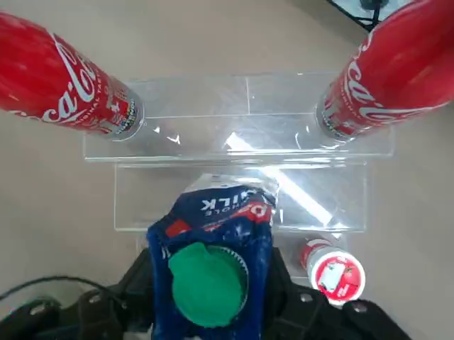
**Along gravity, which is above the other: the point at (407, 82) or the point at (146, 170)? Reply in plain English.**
The point at (407, 82) is higher.

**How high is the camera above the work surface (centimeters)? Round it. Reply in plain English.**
The camera is at 40 cm.

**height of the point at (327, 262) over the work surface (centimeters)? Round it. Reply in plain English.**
Its height is 11 cm.

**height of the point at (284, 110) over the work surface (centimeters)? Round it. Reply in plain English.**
It's 15 cm up.

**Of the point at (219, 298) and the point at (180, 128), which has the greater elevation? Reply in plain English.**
The point at (219, 298) is higher.

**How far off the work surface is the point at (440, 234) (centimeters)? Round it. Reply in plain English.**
Its height is 0 cm.

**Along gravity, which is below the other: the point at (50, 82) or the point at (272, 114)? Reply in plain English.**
It's the point at (272, 114).

